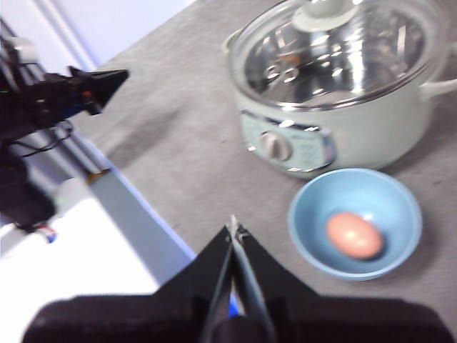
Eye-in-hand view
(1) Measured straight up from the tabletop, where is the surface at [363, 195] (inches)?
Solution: 1 inch
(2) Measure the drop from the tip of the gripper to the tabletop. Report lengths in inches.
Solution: 9 inches
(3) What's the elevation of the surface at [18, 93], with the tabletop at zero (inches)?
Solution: 8 inches
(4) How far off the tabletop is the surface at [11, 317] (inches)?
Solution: 0 inches
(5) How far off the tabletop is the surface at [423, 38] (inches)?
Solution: 5 inches
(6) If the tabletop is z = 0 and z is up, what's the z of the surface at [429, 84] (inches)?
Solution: 5 inches
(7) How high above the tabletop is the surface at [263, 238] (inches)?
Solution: 0 inches
